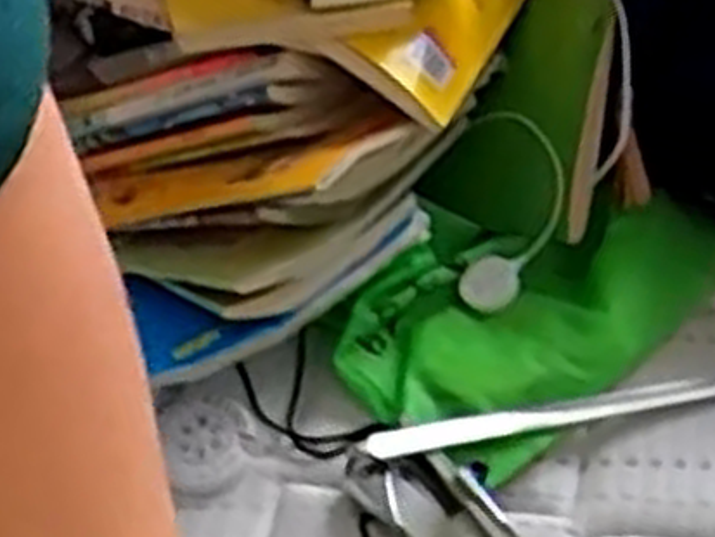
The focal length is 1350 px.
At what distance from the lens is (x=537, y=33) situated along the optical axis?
0.907 meters

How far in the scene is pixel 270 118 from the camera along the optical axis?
33.65 inches

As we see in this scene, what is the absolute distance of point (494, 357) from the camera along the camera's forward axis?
0.828 m

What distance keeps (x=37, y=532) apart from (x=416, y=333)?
24.59 inches

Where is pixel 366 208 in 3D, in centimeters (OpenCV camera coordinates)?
(0.6, -3.7, 84.4)

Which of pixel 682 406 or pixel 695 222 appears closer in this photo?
pixel 682 406

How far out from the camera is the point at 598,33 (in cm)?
85.5

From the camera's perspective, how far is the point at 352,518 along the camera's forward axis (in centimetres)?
79.8

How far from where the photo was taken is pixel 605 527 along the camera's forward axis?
0.782 m

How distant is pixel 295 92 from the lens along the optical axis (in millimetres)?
847

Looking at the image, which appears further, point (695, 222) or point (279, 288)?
point (695, 222)

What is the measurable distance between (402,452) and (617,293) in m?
0.177

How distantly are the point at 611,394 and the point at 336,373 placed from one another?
16.8cm

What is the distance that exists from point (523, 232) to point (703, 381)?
0.146 metres

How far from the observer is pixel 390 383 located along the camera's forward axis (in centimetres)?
84.0

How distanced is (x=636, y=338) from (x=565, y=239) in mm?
76

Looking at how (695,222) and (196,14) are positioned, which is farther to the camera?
(695,222)

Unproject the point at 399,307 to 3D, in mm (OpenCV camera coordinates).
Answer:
(26, 24, 845)

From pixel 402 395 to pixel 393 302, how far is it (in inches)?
2.40

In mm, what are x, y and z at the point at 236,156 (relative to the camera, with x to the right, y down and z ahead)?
(-78, -72, 868)

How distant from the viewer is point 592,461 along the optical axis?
807mm
